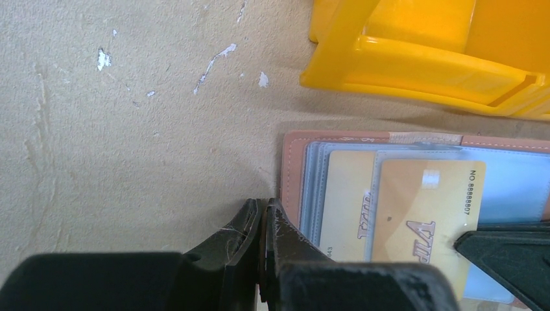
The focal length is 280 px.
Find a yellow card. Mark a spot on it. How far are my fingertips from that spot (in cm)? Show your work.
Where the fingertips would meet: pixel (264, 205), depth: about 14.8 cm
Yellow card: pixel (430, 191), depth: about 14.5 cm
Ahead = object depth - fingertip depth = 14.5 - 14.8 = -0.3 cm
Right of the fingertips: about 8.7 cm
Down from the fingertips: about -0.7 cm
Straight-line distance = sqrt(ahead^2 + right^2 + down^2) = sqrt((-0.3)^2 + 8.7^2 + (-0.7)^2) = 8.7 cm
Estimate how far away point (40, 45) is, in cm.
11.2
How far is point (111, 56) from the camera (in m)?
0.119
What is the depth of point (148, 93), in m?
0.126
